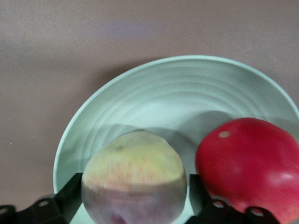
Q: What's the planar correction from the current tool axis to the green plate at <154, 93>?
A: Right: 0.014 m; up: 0.077 m
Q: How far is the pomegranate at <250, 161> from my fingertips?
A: 0.095 m
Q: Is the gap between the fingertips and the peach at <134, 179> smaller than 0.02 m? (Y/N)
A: N
